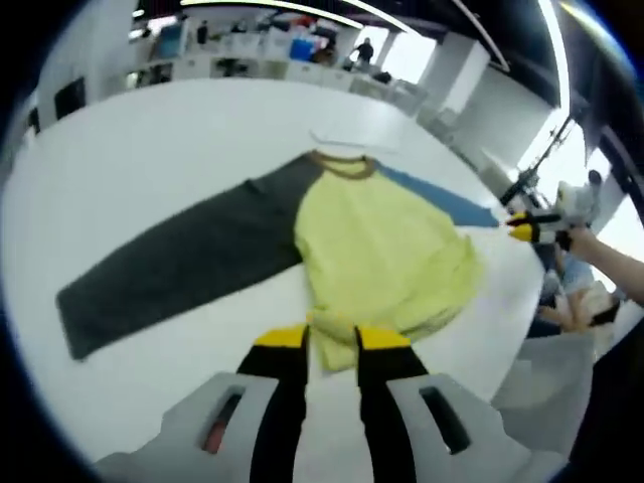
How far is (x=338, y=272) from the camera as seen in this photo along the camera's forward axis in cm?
22.4

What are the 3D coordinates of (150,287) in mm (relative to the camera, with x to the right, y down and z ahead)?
(-175, 50, 148)

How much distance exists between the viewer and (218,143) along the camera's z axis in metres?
0.32

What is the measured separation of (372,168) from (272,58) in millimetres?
2084

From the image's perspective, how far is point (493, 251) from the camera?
407mm

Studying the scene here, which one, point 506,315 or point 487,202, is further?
point 487,202

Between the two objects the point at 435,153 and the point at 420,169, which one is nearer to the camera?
the point at 420,169

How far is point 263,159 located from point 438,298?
1.086ft

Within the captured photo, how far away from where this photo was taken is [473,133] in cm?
356.0

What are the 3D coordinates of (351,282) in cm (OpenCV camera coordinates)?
(2.2, 4.8, 21.8)

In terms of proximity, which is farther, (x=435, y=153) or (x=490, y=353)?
(x=435, y=153)

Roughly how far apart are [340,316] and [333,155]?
1.071ft

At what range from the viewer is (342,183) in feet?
1.13

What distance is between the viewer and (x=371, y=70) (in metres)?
2.46

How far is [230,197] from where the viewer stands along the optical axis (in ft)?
0.83

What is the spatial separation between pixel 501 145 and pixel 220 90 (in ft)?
16.22

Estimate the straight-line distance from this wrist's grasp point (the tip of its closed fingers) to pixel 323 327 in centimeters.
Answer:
6.0

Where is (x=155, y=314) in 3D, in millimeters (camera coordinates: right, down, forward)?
(-161, 72, 137)

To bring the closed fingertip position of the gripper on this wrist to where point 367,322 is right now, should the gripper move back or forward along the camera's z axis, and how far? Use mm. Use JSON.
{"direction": "forward", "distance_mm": 55}

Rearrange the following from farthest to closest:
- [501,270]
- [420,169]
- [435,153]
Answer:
[435,153] > [420,169] > [501,270]

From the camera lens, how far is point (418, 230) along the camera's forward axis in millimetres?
328

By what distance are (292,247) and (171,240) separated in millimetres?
140

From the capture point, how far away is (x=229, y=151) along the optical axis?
315 mm

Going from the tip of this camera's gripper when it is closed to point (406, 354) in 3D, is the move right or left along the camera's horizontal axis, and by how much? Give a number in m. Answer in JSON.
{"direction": "right", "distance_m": 0.036}

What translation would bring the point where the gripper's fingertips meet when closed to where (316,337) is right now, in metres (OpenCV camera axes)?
(-0.010, 0.042, 0.055)

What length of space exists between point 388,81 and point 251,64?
268.5 cm

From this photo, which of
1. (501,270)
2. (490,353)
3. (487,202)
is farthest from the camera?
(487,202)
